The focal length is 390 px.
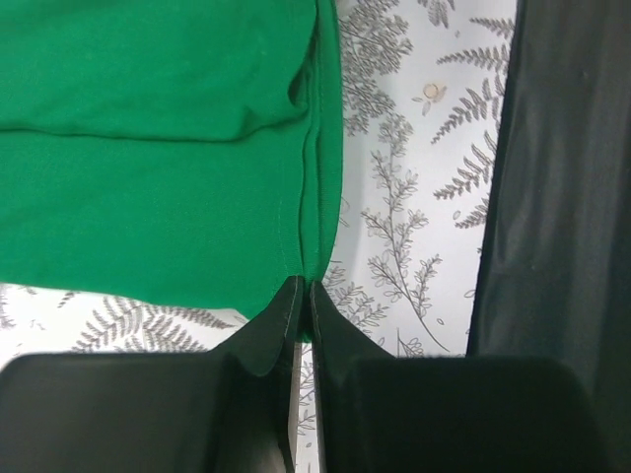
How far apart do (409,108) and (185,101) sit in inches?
4.72

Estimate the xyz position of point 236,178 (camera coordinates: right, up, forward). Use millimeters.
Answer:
(-38, 33, 208)

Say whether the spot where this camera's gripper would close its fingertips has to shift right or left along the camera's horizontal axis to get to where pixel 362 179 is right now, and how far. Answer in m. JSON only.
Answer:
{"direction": "right", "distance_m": 0.031}

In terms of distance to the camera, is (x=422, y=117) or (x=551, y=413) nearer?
(x=551, y=413)

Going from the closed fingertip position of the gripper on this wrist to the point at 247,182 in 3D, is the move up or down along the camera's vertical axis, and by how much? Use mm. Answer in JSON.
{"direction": "up", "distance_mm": 49}

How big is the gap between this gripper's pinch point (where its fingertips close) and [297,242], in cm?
5.1

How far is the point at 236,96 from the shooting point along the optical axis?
204 mm

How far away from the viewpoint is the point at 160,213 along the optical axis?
0.687 feet

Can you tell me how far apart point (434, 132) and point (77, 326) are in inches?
8.97

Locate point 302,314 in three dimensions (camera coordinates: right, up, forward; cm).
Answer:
(-0.2, -2.2, 11.2)

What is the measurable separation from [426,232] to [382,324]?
2.19 inches

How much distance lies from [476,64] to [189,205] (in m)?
0.172

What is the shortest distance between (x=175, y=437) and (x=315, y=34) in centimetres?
20.9

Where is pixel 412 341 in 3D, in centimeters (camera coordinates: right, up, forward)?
(5.7, -5.5, 20.9)

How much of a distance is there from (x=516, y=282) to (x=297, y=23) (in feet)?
0.588

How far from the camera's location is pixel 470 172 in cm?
20.6

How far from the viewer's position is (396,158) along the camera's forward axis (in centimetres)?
20.8

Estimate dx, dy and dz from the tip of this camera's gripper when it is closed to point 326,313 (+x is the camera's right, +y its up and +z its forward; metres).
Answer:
(0.007, -0.002, -0.045)

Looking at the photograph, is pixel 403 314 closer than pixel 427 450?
No

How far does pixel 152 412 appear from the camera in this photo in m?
0.031

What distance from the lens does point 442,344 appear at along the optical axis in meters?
0.208

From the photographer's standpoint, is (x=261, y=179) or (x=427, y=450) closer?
(x=427, y=450)

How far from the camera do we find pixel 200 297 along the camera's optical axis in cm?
21.0

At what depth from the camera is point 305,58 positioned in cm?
19.7

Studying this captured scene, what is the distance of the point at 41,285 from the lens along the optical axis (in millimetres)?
217
